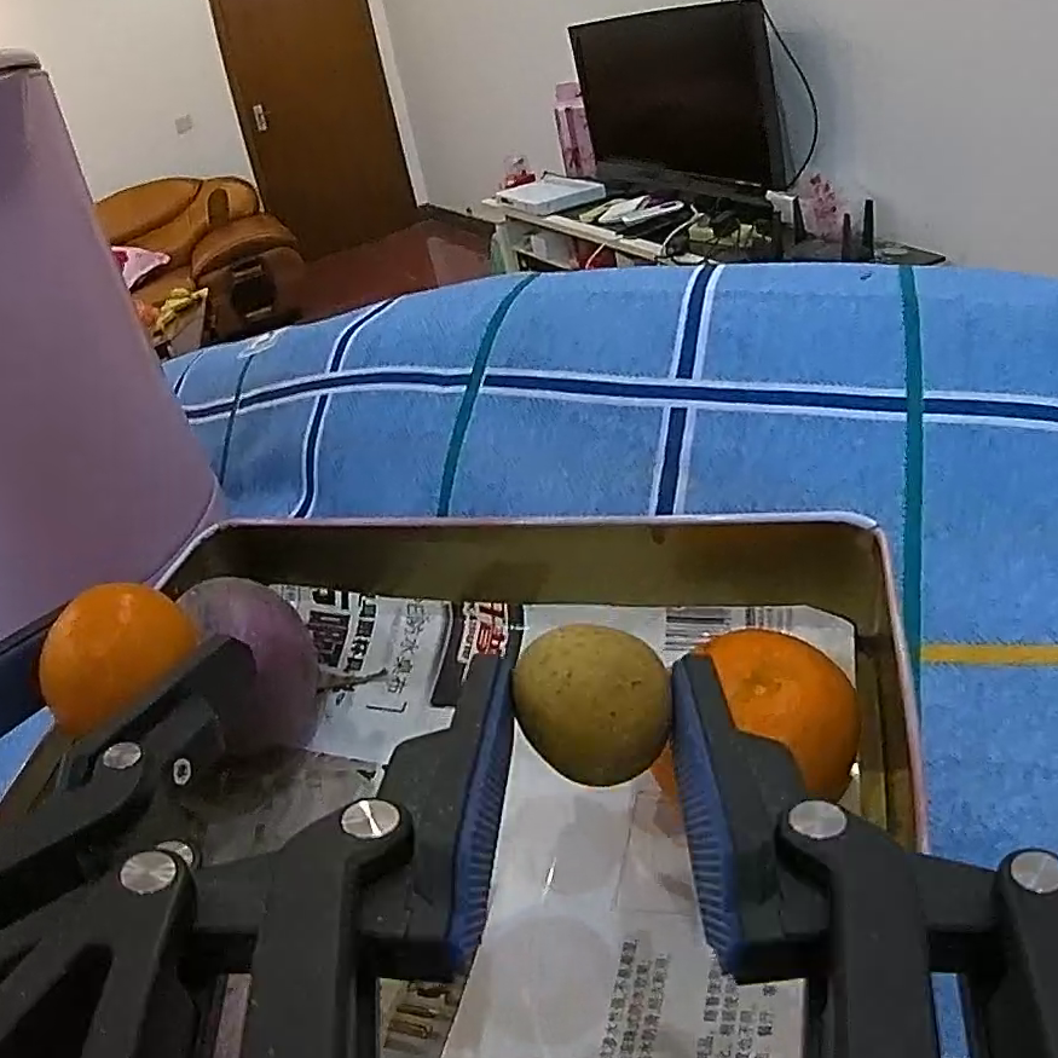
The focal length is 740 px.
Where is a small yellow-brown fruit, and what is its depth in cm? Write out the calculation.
Location: (591, 692)
Opposite edges: (591, 625), (591, 785)
Apparent size = 785 - 625 = 160 px
True size ~ 2.5 cm
Depth = focal length * true size / apparent size = 740 * 2.5 / 160 = 11.6 cm
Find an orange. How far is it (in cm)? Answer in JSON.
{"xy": [115, 643], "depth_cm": 12.4}
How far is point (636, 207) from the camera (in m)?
1.817
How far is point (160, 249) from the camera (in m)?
2.917
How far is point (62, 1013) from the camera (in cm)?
4.4
